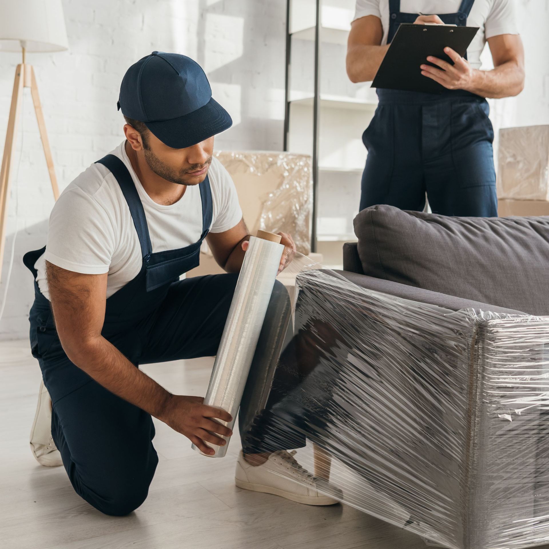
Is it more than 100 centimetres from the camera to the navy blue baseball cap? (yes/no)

Yes

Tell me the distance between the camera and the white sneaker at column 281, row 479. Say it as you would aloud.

Two hundred thirty-four centimetres

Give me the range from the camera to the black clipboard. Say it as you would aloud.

Two hundred sixty-seven centimetres

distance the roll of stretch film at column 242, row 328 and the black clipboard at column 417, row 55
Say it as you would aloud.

One hundred two centimetres

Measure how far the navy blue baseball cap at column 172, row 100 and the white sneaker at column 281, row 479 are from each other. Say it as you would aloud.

Ninety-one centimetres

